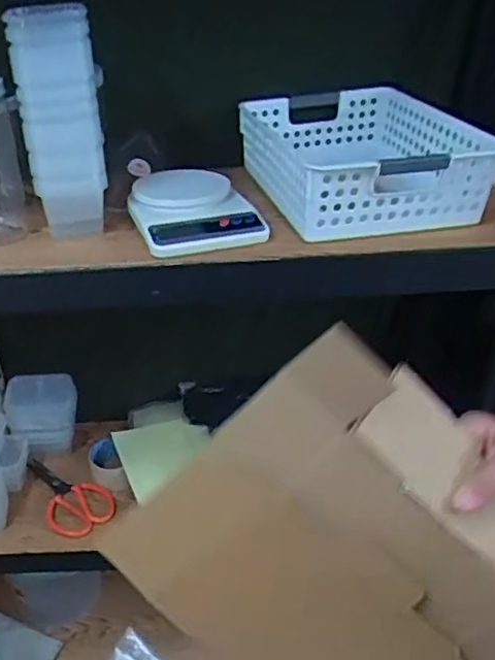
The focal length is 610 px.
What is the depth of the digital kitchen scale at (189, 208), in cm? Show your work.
Edges: (132, 220), (248, 200)
Real size across the line of sight: about 13.4 cm
Size in pixels = sqrt((248 - 132)^2 + (220 - 200)^2) = 118 px
Depth = focal length * real size / size in pixels = 610 * 13.4 / 118 = 69.3 cm
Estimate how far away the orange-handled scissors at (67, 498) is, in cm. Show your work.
Edges: (28, 469), (116, 506)
Real size across the line of sight: about 15.6 cm
Size in pixels = sqrt((116 - 28)^2 + (506 - 469)^2) = 95 px
Depth = focal length * real size / size in pixels = 610 * 15.6 / 95 = 100.2 cm
